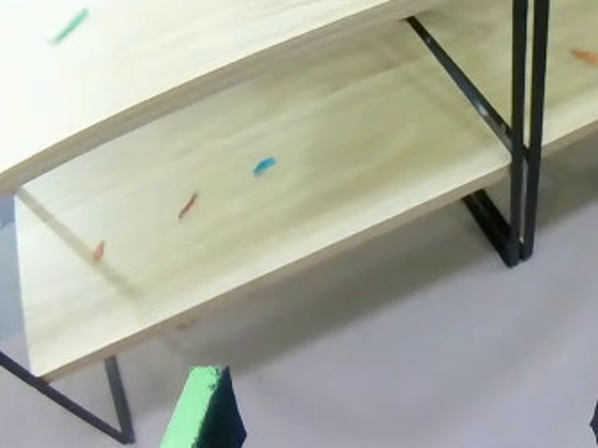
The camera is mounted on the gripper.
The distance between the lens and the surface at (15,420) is 625 millimeters.
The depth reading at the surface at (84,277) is 495 millimeters.
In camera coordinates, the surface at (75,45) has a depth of 363 millimeters.
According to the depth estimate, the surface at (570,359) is 520 millimeters from the camera.
